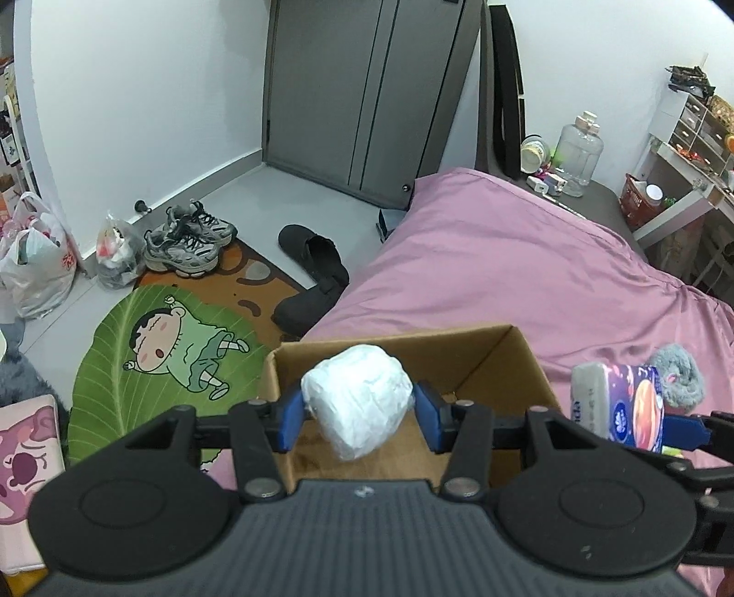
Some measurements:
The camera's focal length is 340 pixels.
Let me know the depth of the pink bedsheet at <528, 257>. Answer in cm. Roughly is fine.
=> 41
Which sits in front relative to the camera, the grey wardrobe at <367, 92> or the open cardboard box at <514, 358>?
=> open cardboard box
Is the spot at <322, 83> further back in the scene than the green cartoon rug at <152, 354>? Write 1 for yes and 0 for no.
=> 1
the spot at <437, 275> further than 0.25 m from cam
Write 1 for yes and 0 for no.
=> 1
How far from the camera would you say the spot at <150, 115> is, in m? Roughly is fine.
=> 0.79
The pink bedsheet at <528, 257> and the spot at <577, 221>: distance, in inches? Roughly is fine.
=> 8
